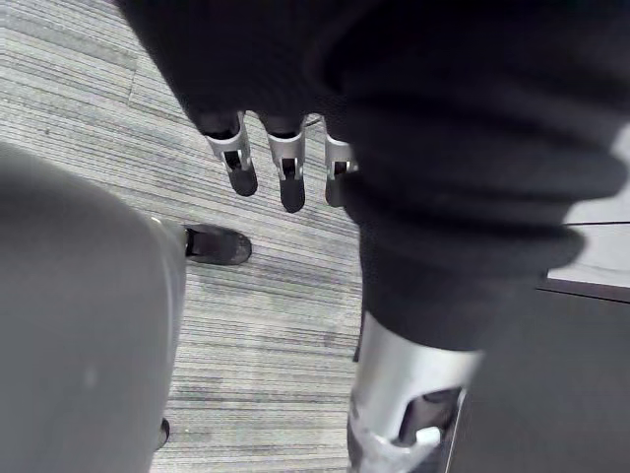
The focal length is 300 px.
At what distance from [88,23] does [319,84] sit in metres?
0.61

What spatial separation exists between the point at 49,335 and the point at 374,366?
0.10m

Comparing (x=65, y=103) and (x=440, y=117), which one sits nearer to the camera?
(x=440, y=117)

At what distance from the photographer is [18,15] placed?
1.379 feet

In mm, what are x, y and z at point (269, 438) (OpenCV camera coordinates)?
(-103, 355, 559)

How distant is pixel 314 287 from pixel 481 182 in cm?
52.4

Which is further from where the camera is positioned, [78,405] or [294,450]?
[294,450]

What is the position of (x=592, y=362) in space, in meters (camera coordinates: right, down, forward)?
(0.302, 0.130, 0.339)

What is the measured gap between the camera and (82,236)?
5.94 inches

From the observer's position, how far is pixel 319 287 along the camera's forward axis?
1.882 feet

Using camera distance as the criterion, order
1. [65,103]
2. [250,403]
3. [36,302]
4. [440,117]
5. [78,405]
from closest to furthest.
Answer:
[440,117] < [36,302] < [78,405] < [65,103] < [250,403]

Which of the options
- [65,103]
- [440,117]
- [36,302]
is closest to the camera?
[440,117]

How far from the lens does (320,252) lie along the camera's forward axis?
57.1cm

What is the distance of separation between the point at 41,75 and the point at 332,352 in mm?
648

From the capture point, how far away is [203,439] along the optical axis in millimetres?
521

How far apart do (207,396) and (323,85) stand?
57.5cm

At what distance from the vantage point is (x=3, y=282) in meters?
0.08

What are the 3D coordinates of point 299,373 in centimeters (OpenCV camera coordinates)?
(-4.7, 24.2, 57.0)

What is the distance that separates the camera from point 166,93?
0.48 metres

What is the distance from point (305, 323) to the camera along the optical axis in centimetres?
56.8

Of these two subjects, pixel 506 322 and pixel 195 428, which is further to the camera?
pixel 195 428

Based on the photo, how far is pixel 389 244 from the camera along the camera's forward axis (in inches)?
2.63

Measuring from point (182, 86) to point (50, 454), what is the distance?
16.7cm
